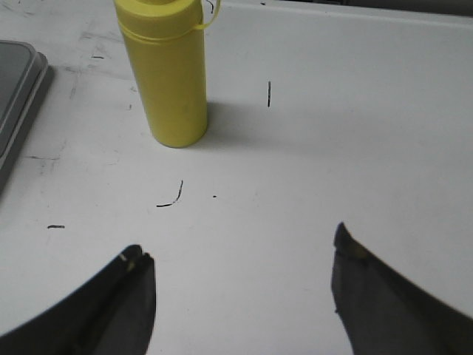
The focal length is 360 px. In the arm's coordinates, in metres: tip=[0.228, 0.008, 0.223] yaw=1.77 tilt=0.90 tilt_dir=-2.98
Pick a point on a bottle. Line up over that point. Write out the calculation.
Bottle: pixel (161, 29)
Where the gripper would land: (233, 342)
Error right in the image ≈ -0.049 m
Error up in the image ≈ 0.177 m
Image right, in the arm's axes = (cos(yaw), sin(yaw)) = (cos(1.77), sin(1.77)) = (-0.198, 0.980)
Image up, in the arm's axes = (-sin(yaw), cos(yaw)) = (-0.980, -0.198)
Move = error right × image right + error up × image up = -0.049 × (-0.198, 0.980) + 0.177 × (-0.980, -0.198) = (-0.164, -0.083) m
Goal = tip + move = (0.228, 0.008) + (-0.164, -0.083) = (0.064, -0.075) m
Length of the move = √((-0.164)² + (-0.083)²) = 0.184 m
Already lined up (within 0.02 m)? 0.184 ≥ 0.02, so no
